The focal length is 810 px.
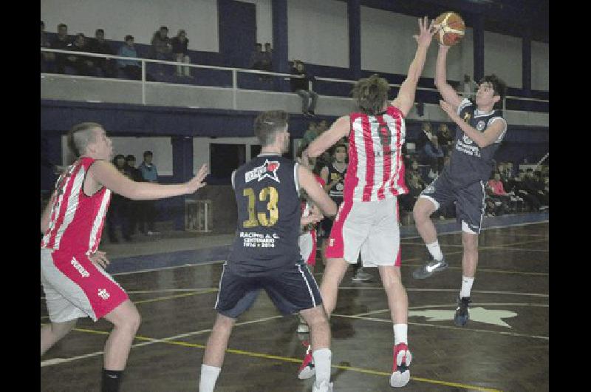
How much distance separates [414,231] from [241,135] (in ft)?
16.9

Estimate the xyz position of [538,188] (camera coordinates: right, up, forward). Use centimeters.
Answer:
(856, 25, 2845)

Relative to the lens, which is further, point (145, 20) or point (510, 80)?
point (510, 80)

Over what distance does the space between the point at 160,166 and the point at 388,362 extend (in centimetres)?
1760

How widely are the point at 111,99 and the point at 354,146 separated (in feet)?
41.6

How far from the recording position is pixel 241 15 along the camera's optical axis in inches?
1033

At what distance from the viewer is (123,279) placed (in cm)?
1262

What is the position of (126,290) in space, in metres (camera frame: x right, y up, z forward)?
(-2.40, -1.34, 11.48)

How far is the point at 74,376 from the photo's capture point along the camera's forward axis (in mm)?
6516

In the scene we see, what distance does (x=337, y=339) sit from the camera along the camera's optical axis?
789 cm

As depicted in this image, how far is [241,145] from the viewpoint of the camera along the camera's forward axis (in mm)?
25703

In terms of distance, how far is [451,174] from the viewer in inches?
336

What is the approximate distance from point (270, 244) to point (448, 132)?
68.2 ft

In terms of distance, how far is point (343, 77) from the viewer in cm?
3034

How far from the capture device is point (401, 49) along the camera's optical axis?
108 ft

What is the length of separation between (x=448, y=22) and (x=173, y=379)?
4589mm

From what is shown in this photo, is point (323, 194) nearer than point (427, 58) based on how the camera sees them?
Yes

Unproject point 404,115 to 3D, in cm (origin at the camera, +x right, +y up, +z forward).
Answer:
(87, 65, 644)

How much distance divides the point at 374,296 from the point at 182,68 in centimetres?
1333

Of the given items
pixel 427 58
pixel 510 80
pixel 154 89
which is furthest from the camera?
pixel 510 80

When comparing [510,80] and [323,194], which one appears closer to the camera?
[323,194]

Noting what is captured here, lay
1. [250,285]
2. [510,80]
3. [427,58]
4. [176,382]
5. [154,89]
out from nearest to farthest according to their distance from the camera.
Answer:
[250,285] < [176,382] < [154,89] < [427,58] < [510,80]

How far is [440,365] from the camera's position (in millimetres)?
6746
